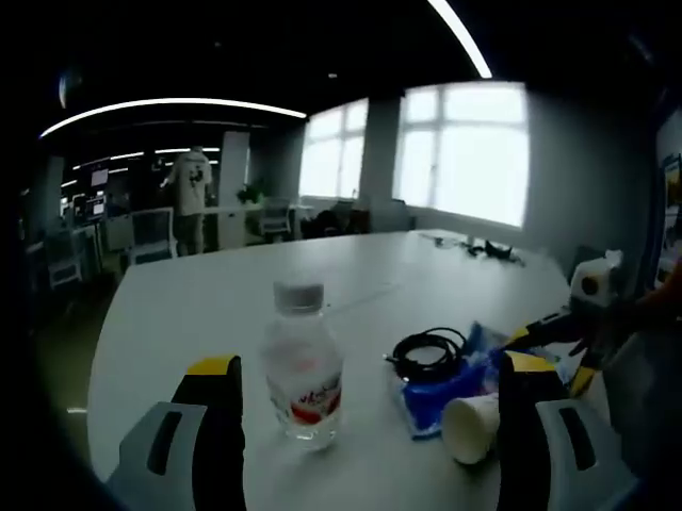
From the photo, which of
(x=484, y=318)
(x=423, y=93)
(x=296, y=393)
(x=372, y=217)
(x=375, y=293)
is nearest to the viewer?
(x=296, y=393)

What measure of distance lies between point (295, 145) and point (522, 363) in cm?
504.4

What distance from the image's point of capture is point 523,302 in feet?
1.782

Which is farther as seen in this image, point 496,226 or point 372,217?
point 496,226

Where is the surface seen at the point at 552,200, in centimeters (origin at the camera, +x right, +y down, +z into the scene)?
(188.5, -62.2, 162.0)

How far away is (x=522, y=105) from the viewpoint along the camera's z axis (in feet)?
5.114

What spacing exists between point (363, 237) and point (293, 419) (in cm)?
113.5

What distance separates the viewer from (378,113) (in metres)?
2.821

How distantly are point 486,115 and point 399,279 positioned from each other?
2.462 m

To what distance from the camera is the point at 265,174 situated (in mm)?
5101

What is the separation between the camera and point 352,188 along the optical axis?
339.2 centimetres

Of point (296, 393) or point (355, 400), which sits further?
point (355, 400)

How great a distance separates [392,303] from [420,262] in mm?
407

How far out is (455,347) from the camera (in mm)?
319

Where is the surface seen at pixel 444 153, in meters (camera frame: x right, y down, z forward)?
(0.961, -1.298, 2.356)

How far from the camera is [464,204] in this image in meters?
2.338

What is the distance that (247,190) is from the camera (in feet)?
9.907
